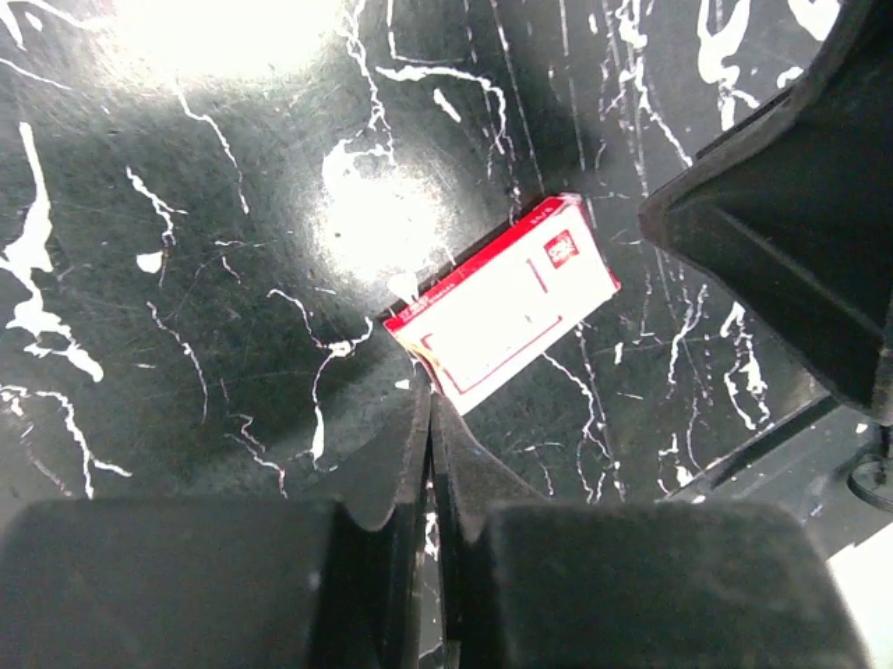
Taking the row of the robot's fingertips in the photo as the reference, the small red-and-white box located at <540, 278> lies above it.
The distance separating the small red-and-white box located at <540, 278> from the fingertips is 2 in.
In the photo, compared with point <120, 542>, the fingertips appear higher.
